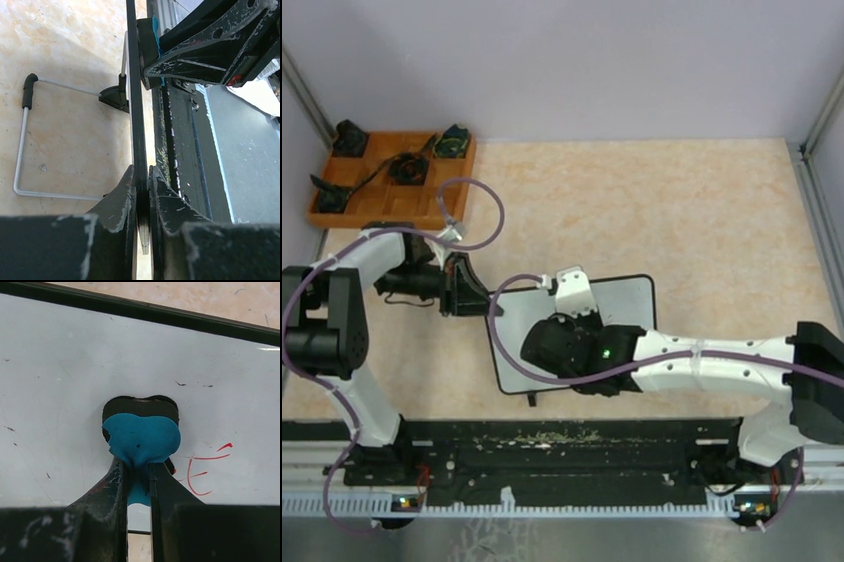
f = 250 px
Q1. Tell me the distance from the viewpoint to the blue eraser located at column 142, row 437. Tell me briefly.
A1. Close to 117 millimeters.

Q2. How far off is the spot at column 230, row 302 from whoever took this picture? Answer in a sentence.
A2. It's roughly 314 millimeters from the lens.

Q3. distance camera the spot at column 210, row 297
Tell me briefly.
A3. About 311 millimeters.

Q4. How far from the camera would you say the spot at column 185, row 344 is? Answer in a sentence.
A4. It's about 102 millimeters away.

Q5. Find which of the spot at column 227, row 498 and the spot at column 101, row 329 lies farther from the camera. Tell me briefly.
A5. The spot at column 227, row 498, I'd say.

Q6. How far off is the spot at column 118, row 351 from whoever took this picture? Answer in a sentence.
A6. The spot at column 118, row 351 sits about 107 millimeters away.

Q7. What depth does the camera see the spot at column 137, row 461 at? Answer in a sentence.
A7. The camera is 122 millimeters from the spot at column 137, row 461.

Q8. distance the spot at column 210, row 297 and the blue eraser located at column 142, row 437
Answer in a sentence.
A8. My estimate is 268 millimeters.

